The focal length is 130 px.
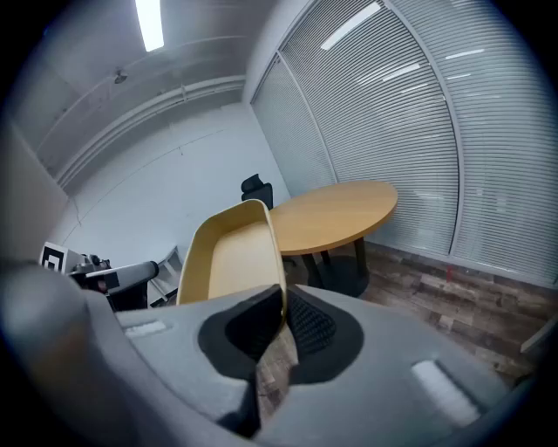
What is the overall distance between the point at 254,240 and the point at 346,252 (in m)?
1.520

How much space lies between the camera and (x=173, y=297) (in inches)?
75.14

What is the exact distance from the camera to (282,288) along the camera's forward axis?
0.105 metres

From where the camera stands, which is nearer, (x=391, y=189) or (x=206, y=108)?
(x=391, y=189)

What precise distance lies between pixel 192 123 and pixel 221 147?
73.3 centimetres

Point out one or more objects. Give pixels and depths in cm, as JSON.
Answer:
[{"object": "table", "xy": [336, 214], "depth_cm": 64.4}, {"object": "container", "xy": [228, 255], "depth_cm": 16.6}]

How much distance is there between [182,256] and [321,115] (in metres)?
2.847

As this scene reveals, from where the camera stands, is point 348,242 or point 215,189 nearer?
point 348,242

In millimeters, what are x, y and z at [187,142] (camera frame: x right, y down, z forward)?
(-1596, -1350, 1785)

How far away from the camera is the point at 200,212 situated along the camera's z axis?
6.672 feet

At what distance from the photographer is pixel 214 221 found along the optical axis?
179mm

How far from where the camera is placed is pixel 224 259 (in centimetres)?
16.2

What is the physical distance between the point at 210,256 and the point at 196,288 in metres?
0.045

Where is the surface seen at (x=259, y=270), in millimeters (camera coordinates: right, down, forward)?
(-24, 57, 147)

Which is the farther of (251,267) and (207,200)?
(207,200)

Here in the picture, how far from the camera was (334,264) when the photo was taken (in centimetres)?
125.6

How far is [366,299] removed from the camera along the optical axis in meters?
0.847

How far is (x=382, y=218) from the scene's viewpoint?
0.441m
